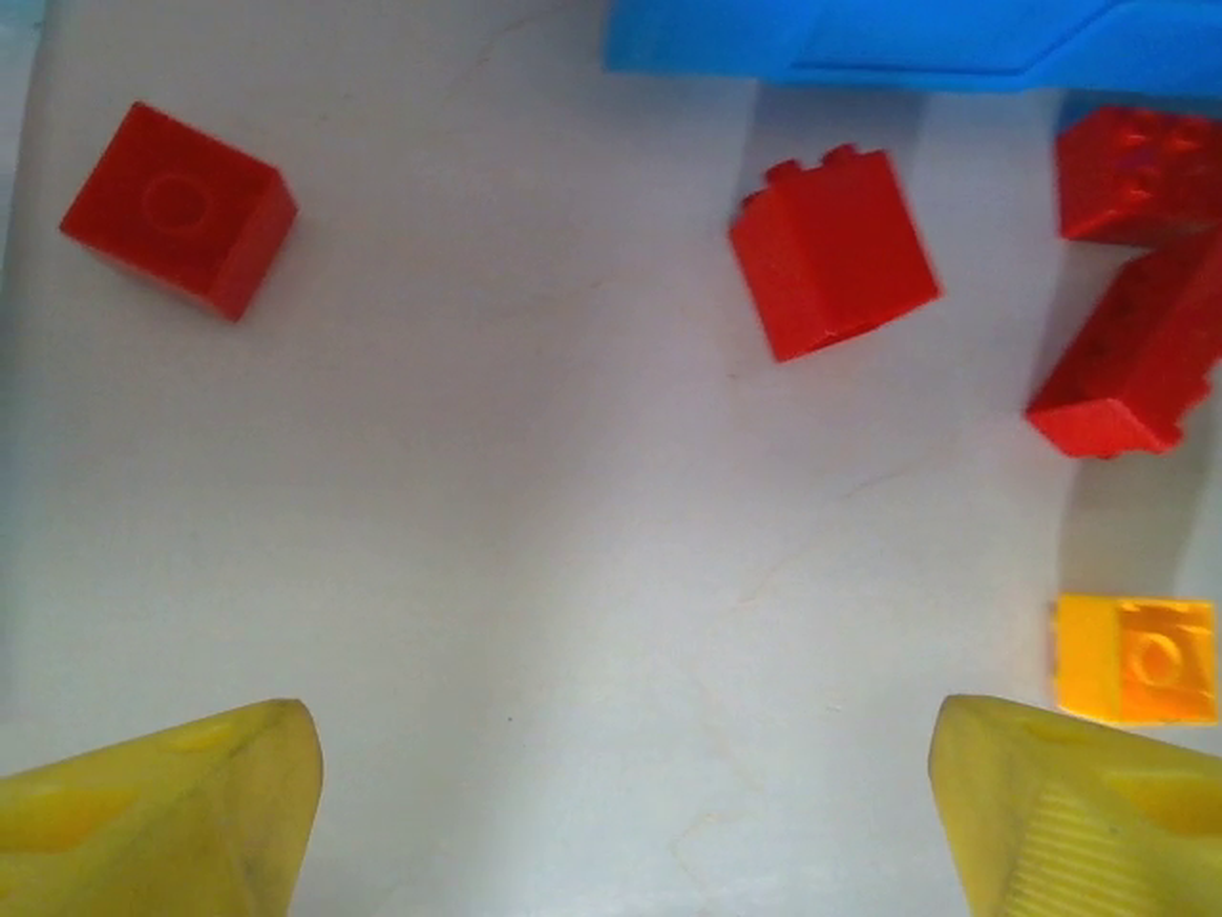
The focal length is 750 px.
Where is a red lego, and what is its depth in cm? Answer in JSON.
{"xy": [184, 209], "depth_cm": 15.3}
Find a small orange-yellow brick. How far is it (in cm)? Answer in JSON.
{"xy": [1135, 658], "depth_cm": 18.9}
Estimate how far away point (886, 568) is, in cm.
20.0
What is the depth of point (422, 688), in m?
0.174
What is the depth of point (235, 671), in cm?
16.7
